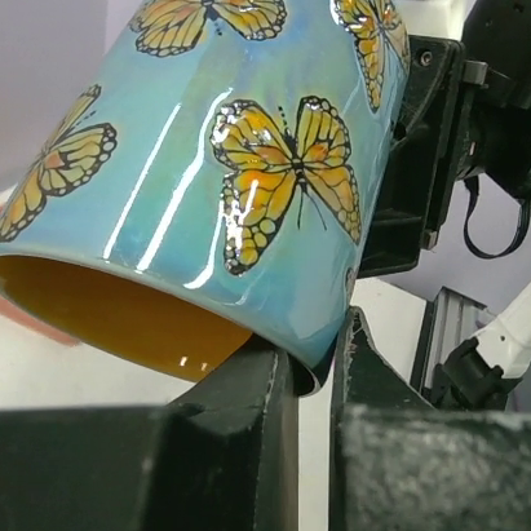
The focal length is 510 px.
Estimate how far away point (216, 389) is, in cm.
8.4
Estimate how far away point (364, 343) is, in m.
0.107
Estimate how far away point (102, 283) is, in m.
0.143
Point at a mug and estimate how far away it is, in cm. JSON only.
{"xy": [187, 218], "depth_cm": 9.0}
